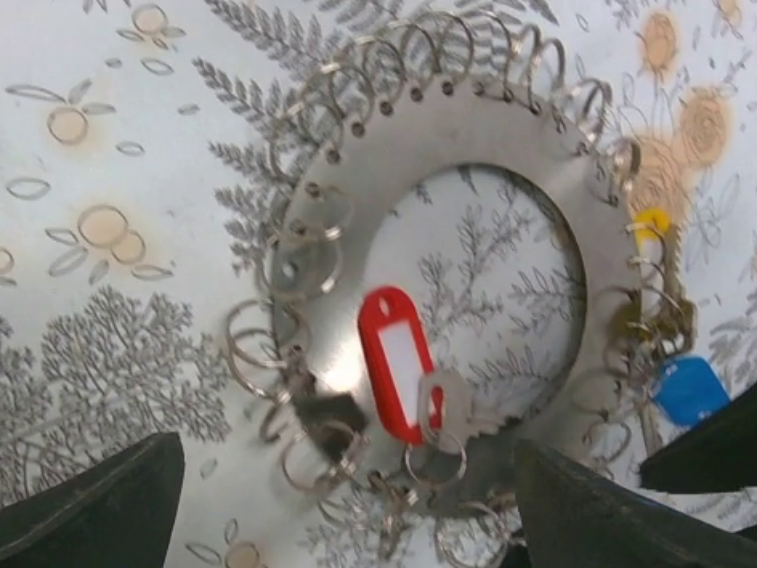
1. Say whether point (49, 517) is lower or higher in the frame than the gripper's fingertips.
lower
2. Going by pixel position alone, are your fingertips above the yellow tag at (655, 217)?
no
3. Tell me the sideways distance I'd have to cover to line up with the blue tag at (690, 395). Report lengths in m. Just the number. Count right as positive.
0.130
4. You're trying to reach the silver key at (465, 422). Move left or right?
right
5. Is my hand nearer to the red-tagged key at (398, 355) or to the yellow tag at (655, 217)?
red-tagged key
